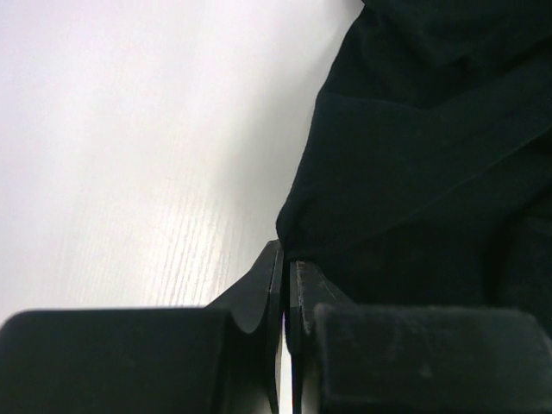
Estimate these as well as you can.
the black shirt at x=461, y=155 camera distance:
205 millimetres.
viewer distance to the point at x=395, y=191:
208 millimetres.
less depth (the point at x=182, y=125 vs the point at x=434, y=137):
The point at x=434, y=137.
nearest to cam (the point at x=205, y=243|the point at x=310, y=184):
The point at x=310, y=184.
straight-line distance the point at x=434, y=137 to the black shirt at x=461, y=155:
20 millimetres.
